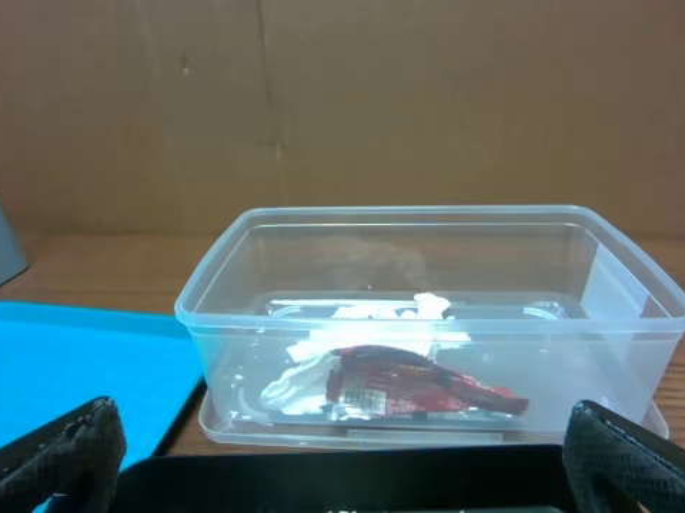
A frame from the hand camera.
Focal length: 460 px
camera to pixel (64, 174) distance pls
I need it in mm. 653 millimeters
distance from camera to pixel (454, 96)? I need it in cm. 54.8 centimeters
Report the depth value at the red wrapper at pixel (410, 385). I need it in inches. 12.0 inches
